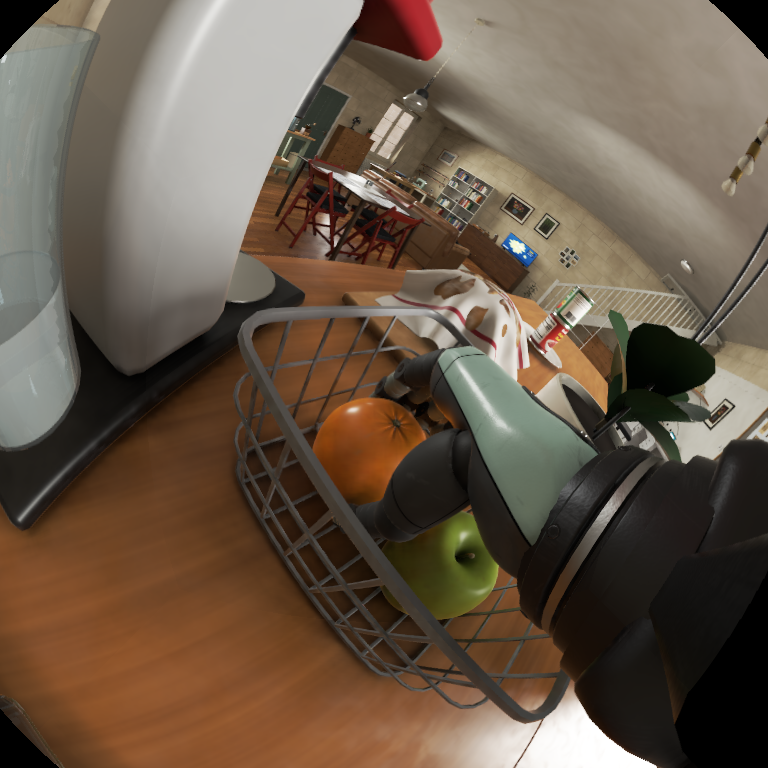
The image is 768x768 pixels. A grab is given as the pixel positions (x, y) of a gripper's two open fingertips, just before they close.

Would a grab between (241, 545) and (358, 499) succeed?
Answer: Yes

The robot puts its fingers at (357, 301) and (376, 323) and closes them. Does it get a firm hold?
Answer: No

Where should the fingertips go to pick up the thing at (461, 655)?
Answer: [[243, 534], [342, 486]]

